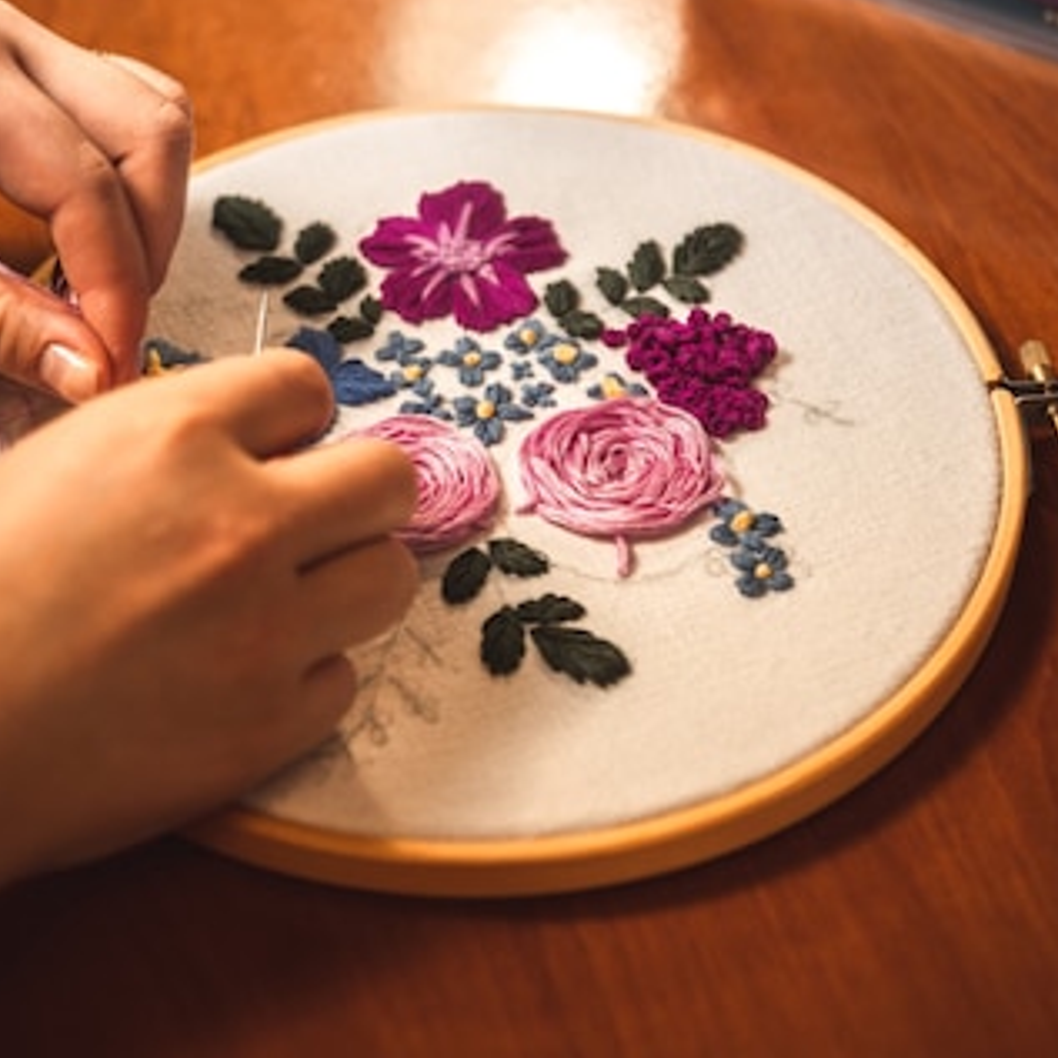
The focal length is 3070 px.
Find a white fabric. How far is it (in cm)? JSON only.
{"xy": [675, 612], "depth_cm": 55.7}
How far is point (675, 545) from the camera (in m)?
0.569
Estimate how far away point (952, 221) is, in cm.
65.2
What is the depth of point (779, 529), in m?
0.572
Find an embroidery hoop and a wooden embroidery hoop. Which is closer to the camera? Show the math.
Embroidery hoop: pixel (796, 248), depth ≈ 62.8 cm
Wooden embroidery hoop: pixel (675, 822), depth ≈ 52.3 cm
Comparison: 52.3 < 62.8
Closer: wooden embroidery hoop
